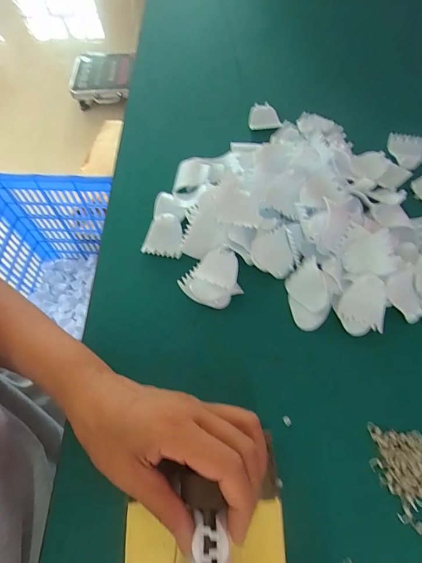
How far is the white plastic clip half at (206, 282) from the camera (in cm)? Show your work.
Endpoints: (187, 296), (234, 253)
Physical span ≈ 6.1 cm
Apparent span = √((234 - 187)² + (296 - 253)²) = 64 px
Focal length ≈ 350 px
Distance = focal length × physical span / apparent span = 350 × 6.1 / 64 = 33.4 cm
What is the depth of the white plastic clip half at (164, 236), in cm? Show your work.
Endpoints: (167, 213), (167, 257)
Physical span ≈ 4.6 cm
Apparent span = 257 - 213 = 44 px
Distance = focal length × physical span / apparent span = 350 × 4.6 / 44 = 36.6 cm
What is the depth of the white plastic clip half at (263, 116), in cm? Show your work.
Endpoints: (248, 123), (281, 123)
Physical span ≈ 4.4 cm
Apparent span = 281 - 248 = 33 px
Distance = focal length × physical span / apparent span = 350 × 4.4 / 33 = 46.7 cm
